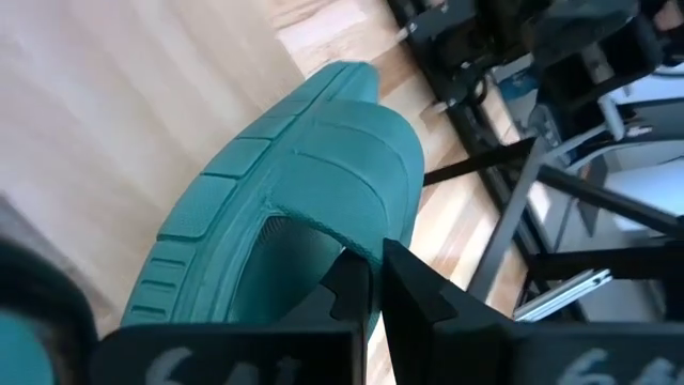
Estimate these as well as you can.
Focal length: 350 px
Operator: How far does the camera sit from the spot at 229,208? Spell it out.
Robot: nine centimetres
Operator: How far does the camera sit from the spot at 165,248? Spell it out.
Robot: nine centimetres
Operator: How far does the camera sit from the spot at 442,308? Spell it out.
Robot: six centimetres
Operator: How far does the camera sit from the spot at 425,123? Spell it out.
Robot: forty-five centimetres
